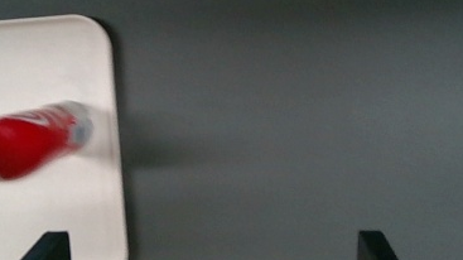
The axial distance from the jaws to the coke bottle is 17.7 centimeters.
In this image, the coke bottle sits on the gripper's left.
